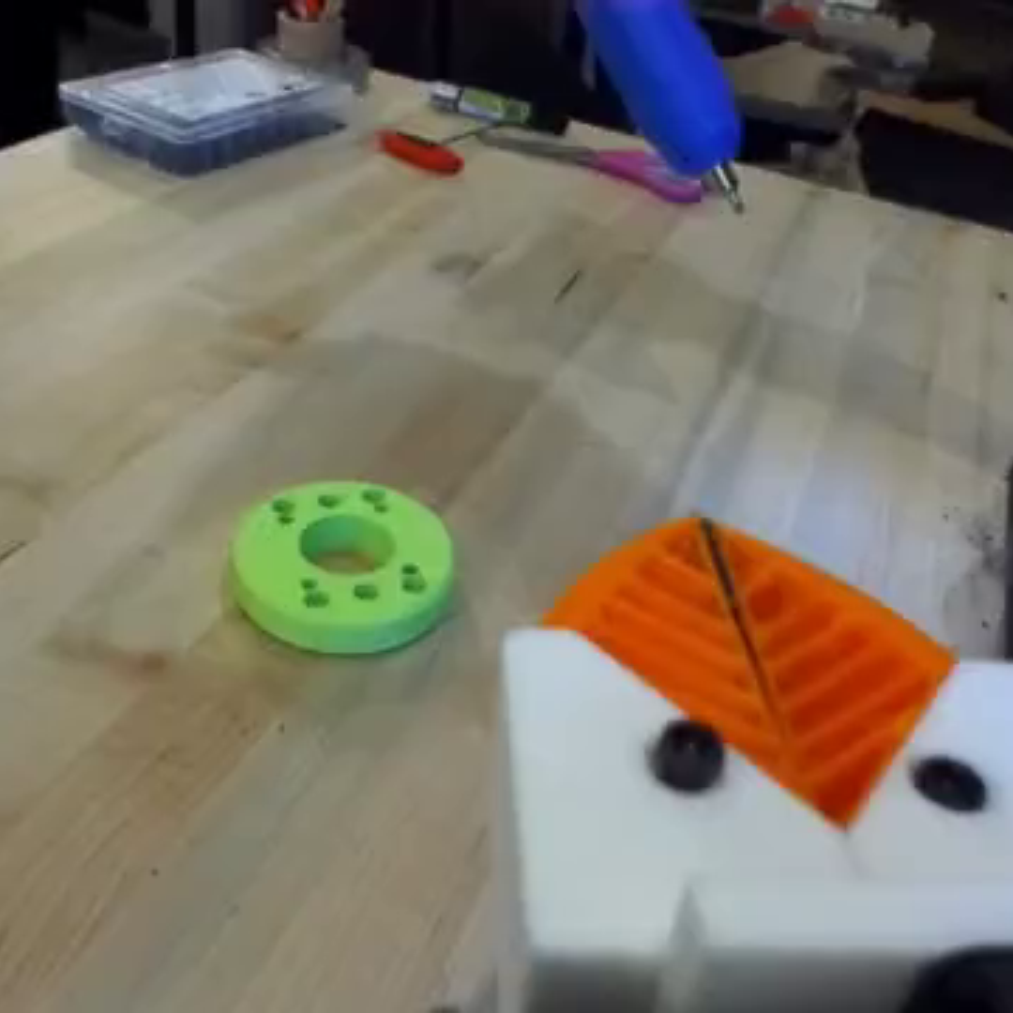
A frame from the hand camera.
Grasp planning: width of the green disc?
About 3.4 inches
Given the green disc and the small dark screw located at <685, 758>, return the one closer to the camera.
The small dark screw
